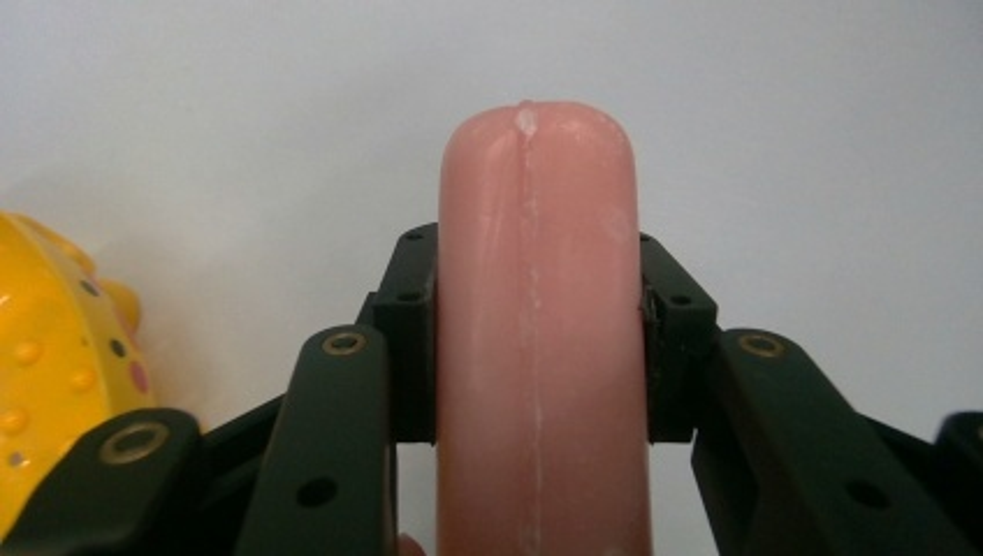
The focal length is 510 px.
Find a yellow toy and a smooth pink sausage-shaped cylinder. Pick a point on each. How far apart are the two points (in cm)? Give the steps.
Yellow toy: at (73, 376), depth: about 15.9 cm
Smooth pink sausage-shaped cylinder: at (541, 353), depth: about 7.5 cm
Offset across the image: about 14.2 cm
Depth offset = 15.9 - 7.5 = 8.4 cm
Distance = sqrt(offset across the image^2 + depth offset^2) = sqrt(14.2^2 + 8.4^2) = 16.5 cm
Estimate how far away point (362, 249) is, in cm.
20.0
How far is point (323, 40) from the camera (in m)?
0.231
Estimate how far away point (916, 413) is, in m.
0.189
